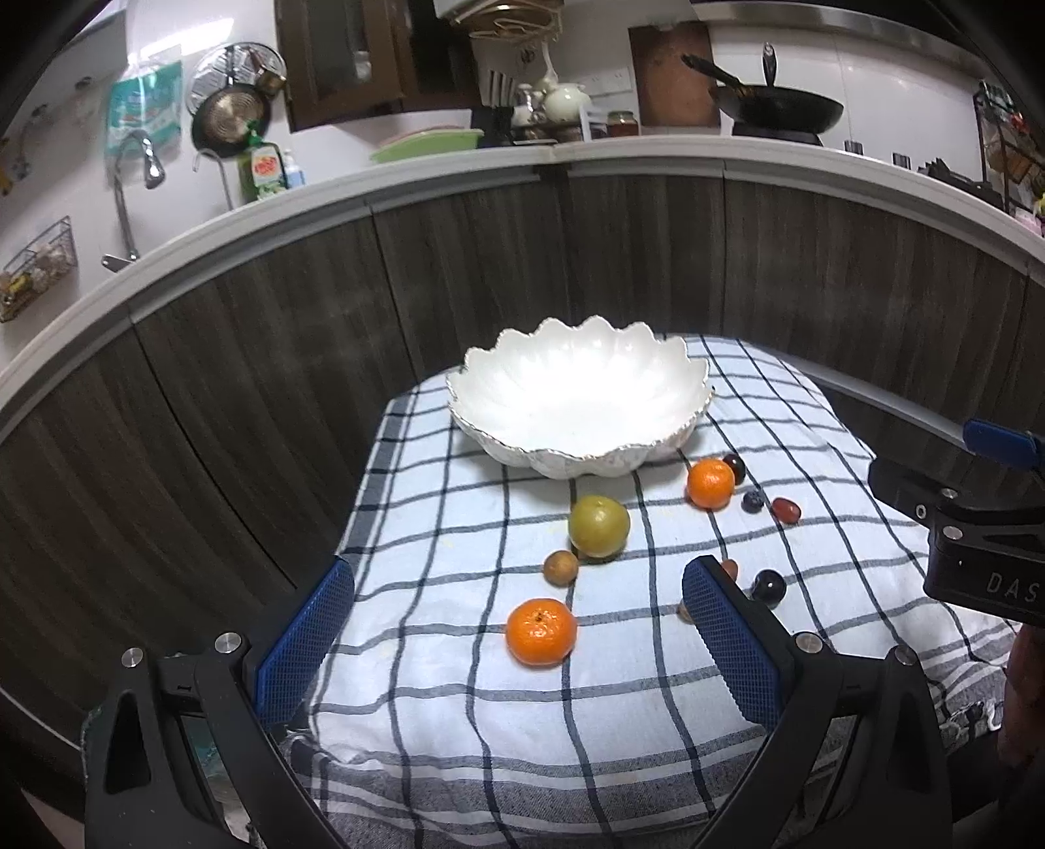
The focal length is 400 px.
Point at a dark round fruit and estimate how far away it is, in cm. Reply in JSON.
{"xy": [767, 588], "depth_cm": 22.7}
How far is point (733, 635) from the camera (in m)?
0.073
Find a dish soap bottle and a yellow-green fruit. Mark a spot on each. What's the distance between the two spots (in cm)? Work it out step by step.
Dish soap bottle: at (262, 178), depth ≈ 64.9 cm
Yellow-green fruit: at (600, 523), depth ≈ 28.2 cm
Difference across the image ≈ 95.3 cm
Depth difference = 64.9 − 28.2 = 36.7 cm
Straight-line distance = √(difference across the image² + depth difference²) = √(95.3² + 36.7²) = 102.1 cm
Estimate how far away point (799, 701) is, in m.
0.046
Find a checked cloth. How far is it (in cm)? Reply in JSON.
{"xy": [426, 741], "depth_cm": 19.3}
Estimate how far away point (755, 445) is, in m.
0.371
